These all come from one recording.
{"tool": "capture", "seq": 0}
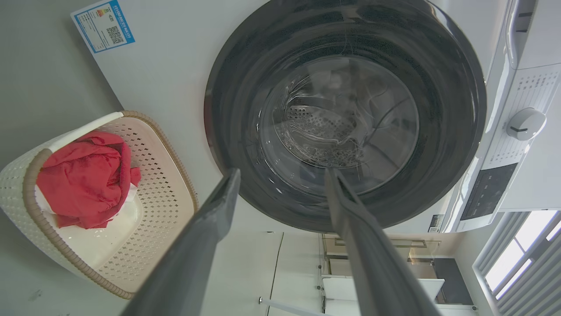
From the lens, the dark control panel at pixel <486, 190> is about 47.0 cm away.
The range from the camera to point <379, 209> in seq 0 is 46.2 cm.
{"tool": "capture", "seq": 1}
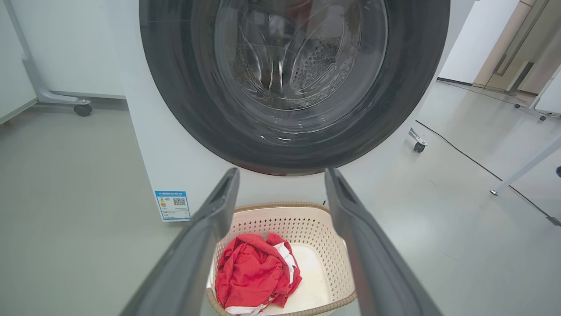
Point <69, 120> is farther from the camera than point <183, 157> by 46.5 cm.
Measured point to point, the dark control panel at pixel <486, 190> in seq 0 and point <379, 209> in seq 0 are 25.8 cm apart.
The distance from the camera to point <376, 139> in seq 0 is 41.6 cm.
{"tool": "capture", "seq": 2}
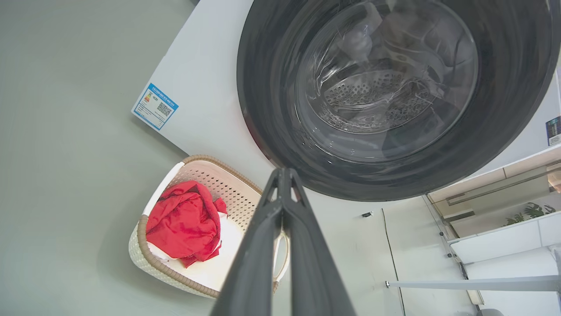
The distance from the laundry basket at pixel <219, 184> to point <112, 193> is 21.6 cm.
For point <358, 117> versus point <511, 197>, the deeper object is point <511, 197>.
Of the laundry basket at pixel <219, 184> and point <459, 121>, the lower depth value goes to point <459, 121>.
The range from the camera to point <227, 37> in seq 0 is 34.0 cm.
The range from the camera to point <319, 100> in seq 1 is 44.9 cm.
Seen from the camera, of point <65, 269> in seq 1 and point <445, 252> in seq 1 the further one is point <445, 252> in seq 1.
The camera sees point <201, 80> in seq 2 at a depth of 40.6 cm.
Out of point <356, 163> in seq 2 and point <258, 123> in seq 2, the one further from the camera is point <356, 163> in seq 2.
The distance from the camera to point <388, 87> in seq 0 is 33.4 cm.
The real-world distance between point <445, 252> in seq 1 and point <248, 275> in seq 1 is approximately 65.4 cm.
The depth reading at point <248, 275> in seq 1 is 40.9 cm.
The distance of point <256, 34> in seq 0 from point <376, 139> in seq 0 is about 28.5 cm.
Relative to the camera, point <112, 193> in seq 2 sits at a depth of 43.1 cm.
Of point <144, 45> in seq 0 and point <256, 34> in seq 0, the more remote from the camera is point <144, 45> in seq 0.
